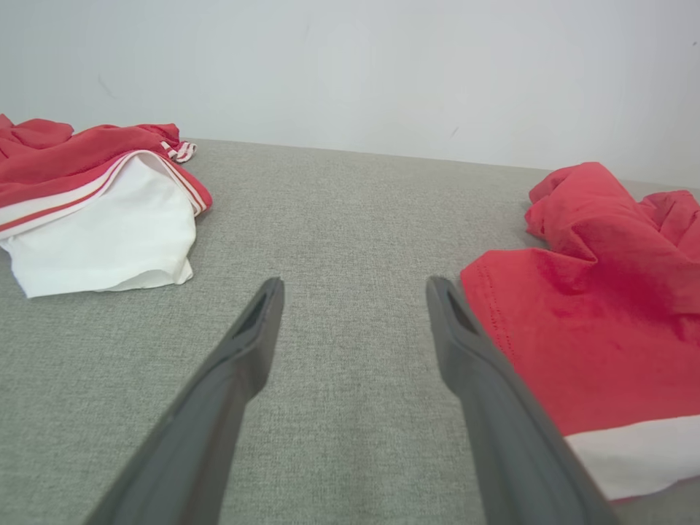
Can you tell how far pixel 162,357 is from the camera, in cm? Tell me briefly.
Pixel 162,357 has a depth from the camera of 18.7 cm.
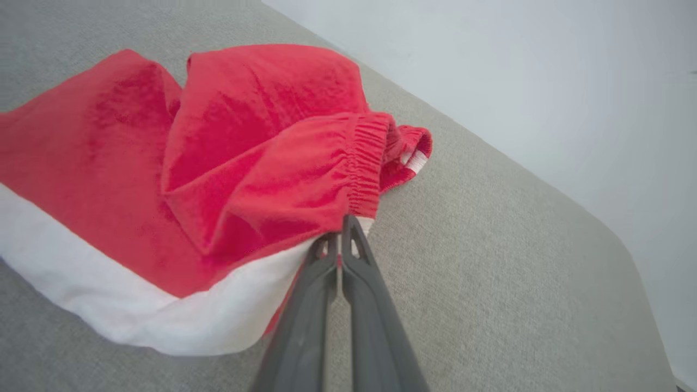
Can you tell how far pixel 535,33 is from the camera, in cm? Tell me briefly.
Pixel 535,33 has a depth from the camera of 42.3 cm.
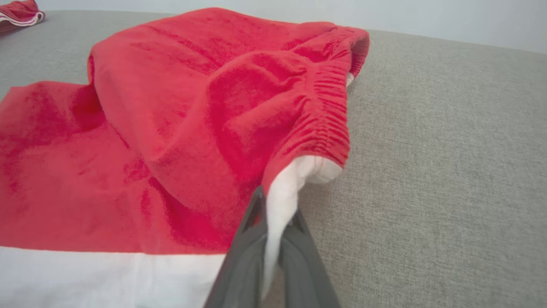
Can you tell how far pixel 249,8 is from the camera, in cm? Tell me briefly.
Pixel 249,8 has a depth from the camera of 56.9 cm.
